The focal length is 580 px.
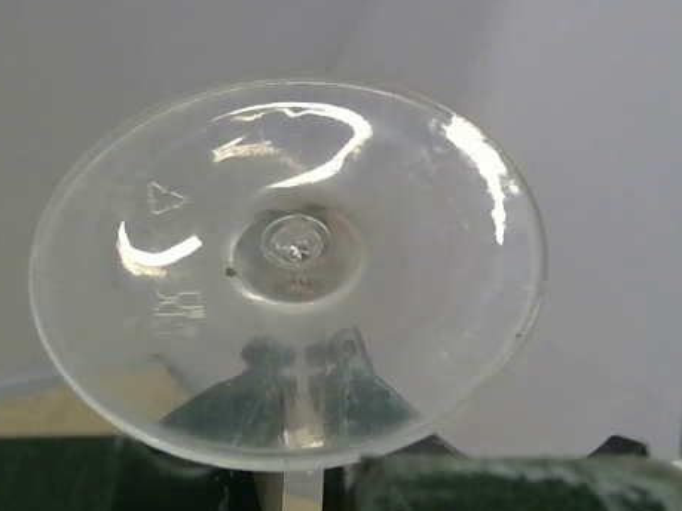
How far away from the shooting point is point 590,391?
25.96 inches

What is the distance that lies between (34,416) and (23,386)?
5.1cm

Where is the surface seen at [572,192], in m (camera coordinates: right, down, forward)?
(0.266, -0.073, 0.658)

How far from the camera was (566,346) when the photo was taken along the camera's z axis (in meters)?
0.67

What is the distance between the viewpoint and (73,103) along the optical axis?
1.935 feet

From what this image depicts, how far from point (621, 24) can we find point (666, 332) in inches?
13.32

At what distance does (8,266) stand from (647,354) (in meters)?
0.73

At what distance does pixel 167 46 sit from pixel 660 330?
2.027 feet

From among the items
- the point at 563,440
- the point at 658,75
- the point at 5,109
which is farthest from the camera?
the point at 563,440

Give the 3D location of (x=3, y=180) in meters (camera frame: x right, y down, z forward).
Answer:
(-0.348, -0.078, 0.591)

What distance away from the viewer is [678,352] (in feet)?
2.02

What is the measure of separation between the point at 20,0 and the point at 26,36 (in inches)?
1.31

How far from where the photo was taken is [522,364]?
2.286ft

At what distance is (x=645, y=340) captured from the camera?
0.63m

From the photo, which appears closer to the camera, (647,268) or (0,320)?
(647,268)

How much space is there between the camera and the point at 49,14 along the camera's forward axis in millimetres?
515

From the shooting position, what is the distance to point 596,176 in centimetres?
64.5

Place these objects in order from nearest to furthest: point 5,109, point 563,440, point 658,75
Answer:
1. point 5,109
2. point 658,75
3. point 563,440

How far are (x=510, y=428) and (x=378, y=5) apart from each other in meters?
0.57

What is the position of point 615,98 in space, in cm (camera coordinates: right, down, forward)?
(30.4, -17.3, 62.8)

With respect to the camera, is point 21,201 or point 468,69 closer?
point 21,201

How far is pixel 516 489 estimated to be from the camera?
1.27 inches

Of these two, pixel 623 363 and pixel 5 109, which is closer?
pixel 5 109
